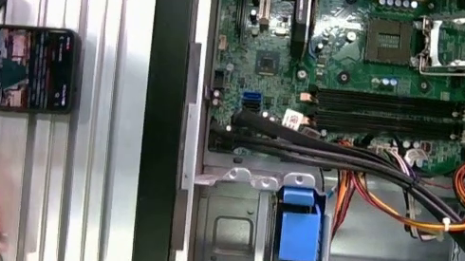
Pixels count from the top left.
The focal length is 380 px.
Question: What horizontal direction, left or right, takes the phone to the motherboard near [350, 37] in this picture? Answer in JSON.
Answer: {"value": "right"}

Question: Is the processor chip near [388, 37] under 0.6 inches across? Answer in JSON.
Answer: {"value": false}

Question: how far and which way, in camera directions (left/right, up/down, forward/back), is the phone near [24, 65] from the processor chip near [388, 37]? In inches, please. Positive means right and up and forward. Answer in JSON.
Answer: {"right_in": -13.4, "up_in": -1.0, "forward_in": 0.0}

